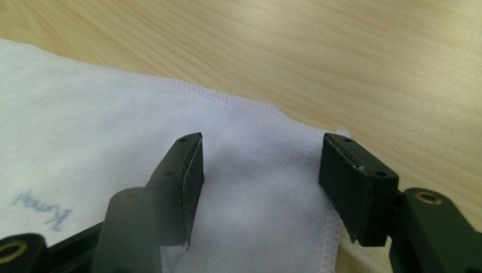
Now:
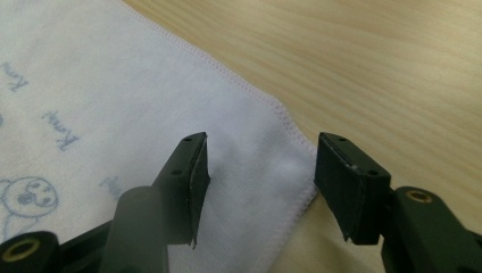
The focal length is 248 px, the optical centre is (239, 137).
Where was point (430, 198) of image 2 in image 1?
on the gripper
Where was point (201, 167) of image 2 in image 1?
on the gripper
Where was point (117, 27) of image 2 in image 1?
[117, 85]
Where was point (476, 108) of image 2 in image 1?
out of view
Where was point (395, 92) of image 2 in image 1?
[440, 173]
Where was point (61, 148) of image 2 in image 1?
hidden
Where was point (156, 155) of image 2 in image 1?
hidden
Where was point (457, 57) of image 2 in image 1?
out of view
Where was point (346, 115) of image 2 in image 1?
hidden
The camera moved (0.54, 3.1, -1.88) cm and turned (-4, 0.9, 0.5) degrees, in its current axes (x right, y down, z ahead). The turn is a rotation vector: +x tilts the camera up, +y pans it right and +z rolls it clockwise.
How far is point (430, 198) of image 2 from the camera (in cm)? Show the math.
In image 1: it moves with the camera, so can't triangulate
Depth: about 6.2 cm
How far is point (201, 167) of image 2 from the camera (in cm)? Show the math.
In image 1: it moves with the camera, so can't triangulate
Depth: about 8.5 cm
